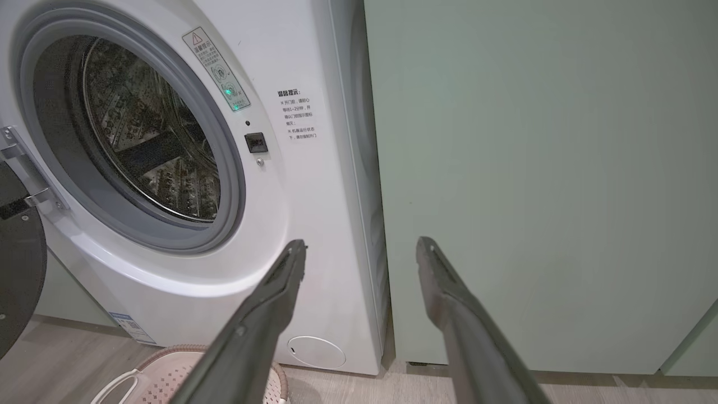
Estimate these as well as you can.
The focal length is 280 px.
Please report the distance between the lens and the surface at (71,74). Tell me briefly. I'd say 36.6 centimeters.
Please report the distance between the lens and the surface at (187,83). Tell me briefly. I'd say 28.6 centimeters.
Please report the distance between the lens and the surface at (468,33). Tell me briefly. I'd say 21.3 centimeters.
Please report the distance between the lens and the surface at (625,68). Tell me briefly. I'd say 20.8 centimeters.
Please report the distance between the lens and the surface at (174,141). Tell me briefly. I'd say 66.0 centimeters.
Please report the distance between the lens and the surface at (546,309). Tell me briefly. I'd say 35.8 centimeters.
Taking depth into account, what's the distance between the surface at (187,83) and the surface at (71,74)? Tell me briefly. Straight line: 24.5 centimeters.
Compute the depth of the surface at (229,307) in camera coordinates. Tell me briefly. Approximately 47.1 centimeters.
